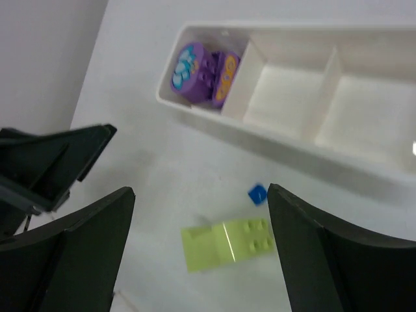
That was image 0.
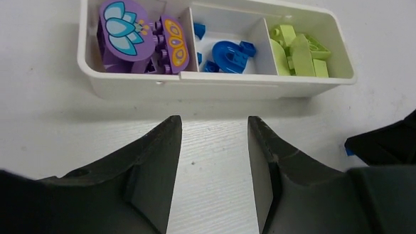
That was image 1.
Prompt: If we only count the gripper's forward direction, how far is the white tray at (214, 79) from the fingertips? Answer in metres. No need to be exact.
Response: About 0.07 m

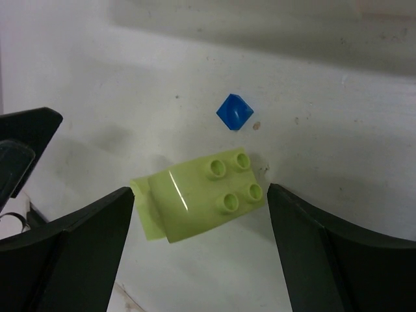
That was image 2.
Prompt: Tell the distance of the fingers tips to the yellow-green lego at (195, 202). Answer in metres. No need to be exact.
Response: About 0.04 m

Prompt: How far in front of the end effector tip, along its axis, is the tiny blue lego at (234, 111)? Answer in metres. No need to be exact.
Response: About 0.04 m

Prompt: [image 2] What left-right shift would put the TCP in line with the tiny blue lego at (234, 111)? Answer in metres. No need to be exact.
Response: 0.02 m to the right

